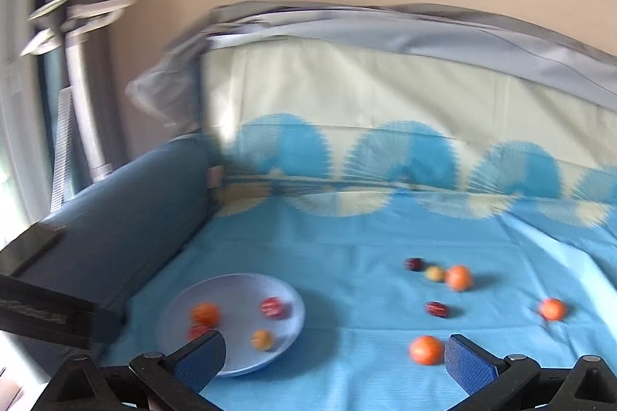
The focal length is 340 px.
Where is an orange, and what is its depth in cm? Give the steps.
Position in the image: (425, 349)
Edge pixels: (426, 335), (426, 365)
Size in the image = 365 - 335 = 30 px
Actual size ≈ 3.6 cm
Distance from the camera = focal length · actual size / size in the image = 340 · 3.6 / 30 = 40.8 cm
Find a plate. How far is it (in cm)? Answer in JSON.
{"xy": [239, 294], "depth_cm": 49.2}
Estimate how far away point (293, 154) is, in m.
0.767
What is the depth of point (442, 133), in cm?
71.8
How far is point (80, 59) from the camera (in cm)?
58.8
